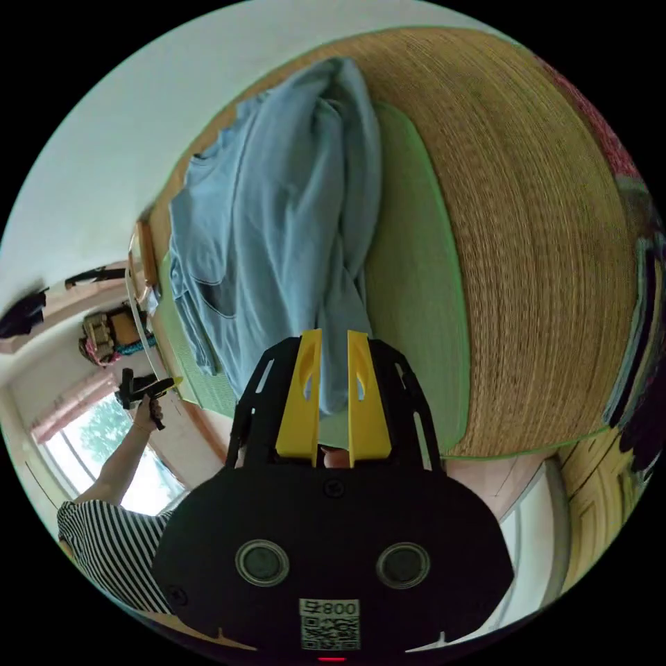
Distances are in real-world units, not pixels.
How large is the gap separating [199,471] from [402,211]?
375.9 cm

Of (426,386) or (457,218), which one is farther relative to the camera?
(426,386)

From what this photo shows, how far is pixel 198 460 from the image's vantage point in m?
2.248

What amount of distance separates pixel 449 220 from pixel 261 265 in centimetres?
28.3

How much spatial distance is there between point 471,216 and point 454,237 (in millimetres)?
35

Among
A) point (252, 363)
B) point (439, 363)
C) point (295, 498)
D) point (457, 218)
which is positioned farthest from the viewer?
point (252, 363)

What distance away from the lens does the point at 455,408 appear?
0.241 metres

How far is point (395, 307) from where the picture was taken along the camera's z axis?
0.780 feet

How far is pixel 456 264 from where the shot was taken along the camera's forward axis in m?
0.189

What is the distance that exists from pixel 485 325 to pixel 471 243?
0.318 feet

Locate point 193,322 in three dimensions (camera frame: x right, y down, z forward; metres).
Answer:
(-0.413, -0.048, 0.472)

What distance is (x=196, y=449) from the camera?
226.6cm

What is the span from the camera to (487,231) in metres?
0.159

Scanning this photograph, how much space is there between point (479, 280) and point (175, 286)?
2.290ft

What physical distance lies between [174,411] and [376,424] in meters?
3.204

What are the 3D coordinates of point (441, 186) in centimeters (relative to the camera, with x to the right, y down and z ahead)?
(11.9, -17.3, 16.2)

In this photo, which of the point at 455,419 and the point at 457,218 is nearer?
the point at 457,218

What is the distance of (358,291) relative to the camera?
0.806 feet

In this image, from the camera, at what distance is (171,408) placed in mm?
2043

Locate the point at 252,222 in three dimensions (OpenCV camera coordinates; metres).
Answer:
(-0.139, -0.194, 0.272)

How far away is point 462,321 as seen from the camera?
0.678 feet

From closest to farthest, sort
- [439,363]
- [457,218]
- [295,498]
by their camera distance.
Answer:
1. [295,498]
2. [457,218]
3. [439,363]

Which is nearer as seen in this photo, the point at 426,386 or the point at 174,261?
the point at 426,386
